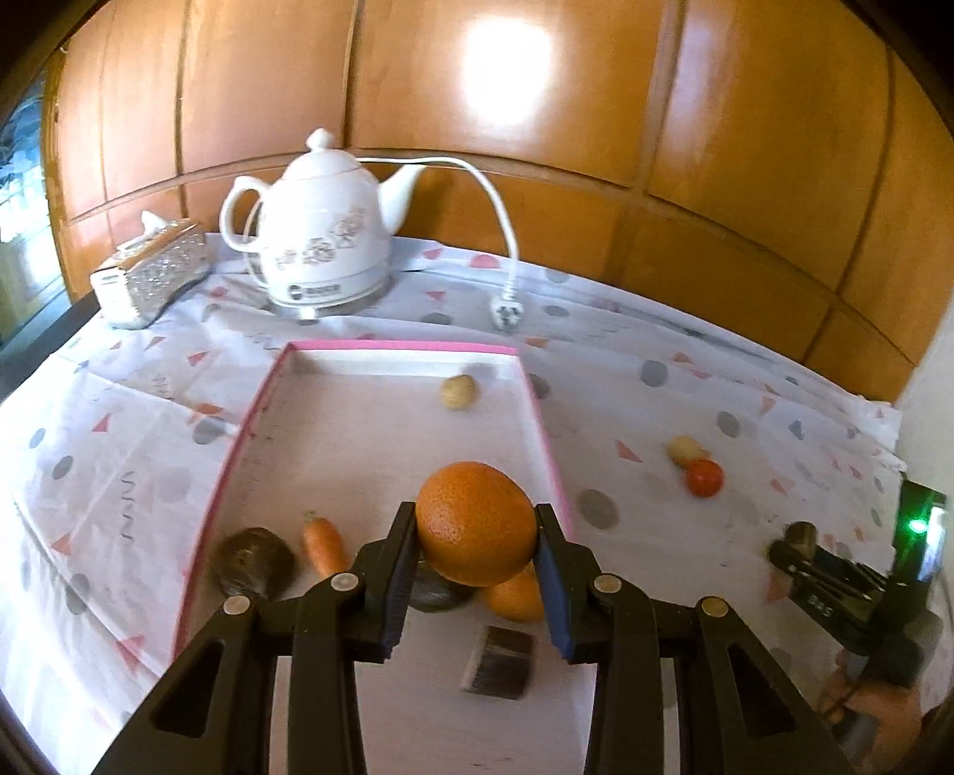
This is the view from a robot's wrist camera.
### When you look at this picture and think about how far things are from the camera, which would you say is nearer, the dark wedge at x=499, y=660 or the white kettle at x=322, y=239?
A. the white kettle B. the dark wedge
B. the dark wedge

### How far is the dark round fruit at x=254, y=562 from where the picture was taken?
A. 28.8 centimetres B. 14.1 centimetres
B. 14.1 centimetres

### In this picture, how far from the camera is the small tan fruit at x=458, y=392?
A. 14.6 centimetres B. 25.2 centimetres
B. 25.2 centimetres

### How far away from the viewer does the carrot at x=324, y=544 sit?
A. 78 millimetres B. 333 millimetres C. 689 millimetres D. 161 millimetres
D. 161 millimetres

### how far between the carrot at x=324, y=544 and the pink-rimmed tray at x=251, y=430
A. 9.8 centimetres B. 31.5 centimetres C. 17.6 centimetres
A. 9.8 centimetres

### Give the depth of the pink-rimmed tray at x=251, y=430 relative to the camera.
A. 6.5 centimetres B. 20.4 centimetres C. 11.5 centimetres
B. 20.4 centimetres

